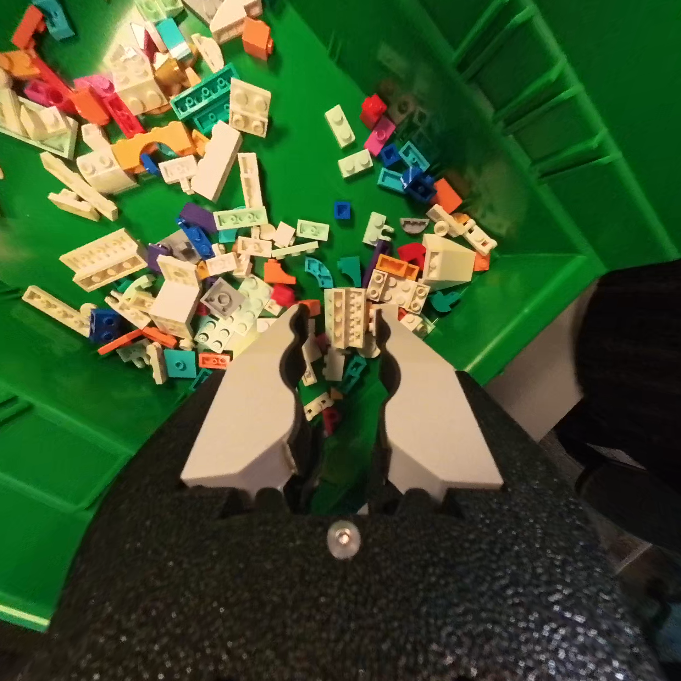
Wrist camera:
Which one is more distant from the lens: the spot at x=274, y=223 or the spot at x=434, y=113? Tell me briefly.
The farther one is the spot at x=274, y=223.
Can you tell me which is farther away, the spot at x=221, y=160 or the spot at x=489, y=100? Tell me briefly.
I think the spot at x=221, y=160.
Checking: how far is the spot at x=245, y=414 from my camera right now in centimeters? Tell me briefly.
I'd estimate 7.8 centimetres.
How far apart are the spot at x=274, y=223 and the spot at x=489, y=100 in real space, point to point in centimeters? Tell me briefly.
Estimated: 10.0 centimetres.
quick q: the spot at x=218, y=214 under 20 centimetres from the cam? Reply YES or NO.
YES
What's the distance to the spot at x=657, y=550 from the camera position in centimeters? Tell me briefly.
The camera is 141.4 centimetres from the spot at x=657, y=550.
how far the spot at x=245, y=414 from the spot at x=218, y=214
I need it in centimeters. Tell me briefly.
Best guess: 10.1 centimetres.
